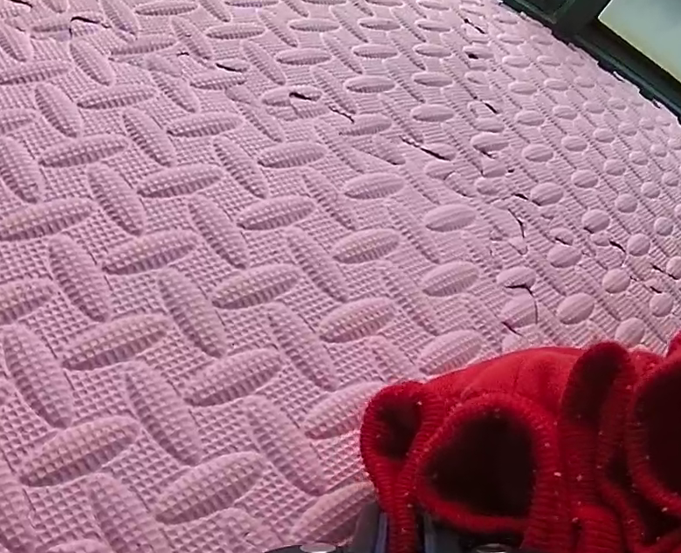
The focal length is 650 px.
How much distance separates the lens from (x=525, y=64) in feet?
1.504

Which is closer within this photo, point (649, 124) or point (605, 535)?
point (605, 535)

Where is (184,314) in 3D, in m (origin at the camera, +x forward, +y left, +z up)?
(0.202, 0.050, -0.011)

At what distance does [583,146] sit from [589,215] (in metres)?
0.080

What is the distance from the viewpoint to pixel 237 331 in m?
0.209

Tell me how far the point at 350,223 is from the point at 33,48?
0.161 m

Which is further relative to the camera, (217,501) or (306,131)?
(306,131)

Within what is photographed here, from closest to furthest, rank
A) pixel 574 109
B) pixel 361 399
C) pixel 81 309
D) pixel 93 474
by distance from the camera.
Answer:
pixel 93 474 < pixel 81 309 < pixel 361 399 < pixel 574 109

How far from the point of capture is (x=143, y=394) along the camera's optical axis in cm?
18.0

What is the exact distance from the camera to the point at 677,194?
45.3 cm

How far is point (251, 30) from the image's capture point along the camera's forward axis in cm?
32.3

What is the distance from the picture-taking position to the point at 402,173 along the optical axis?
0.302 metres

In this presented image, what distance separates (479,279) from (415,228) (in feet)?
0.118

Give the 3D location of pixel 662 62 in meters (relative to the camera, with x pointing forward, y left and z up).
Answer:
(0.618, -0.340, 0.245)

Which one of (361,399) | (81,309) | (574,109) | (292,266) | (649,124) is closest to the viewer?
(81,309)

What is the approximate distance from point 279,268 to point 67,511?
0.374 ft

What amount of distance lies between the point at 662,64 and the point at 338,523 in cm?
64.0

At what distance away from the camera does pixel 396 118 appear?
0.328 m

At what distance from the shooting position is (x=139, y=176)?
231 mm

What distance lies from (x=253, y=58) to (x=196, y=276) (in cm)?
14.3

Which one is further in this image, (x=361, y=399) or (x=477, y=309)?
(x=477, y=309)

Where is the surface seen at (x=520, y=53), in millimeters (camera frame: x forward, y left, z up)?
(470, -135, 176)

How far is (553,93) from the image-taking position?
0.451 meters
